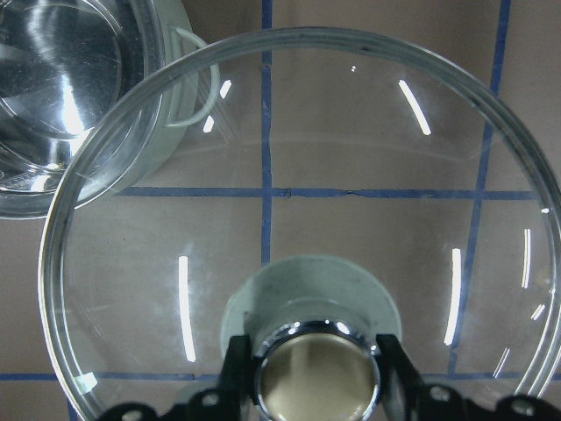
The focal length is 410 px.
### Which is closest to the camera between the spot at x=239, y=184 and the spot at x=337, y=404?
The spot at x=337, y=404

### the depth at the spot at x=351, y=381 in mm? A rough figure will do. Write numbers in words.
One hundred thirty-one millimetres

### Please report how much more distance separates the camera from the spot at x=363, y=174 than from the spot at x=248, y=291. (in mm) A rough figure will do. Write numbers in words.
Two hundred ninety-two millimetres

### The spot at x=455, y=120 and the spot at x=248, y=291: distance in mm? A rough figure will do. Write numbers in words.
Three hundred forty-two millimetres

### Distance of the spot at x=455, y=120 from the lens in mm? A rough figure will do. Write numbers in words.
Four hundred thirteen millimetres

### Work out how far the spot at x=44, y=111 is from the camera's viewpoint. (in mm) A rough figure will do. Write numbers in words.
Three hundred eighty-seven millimetres

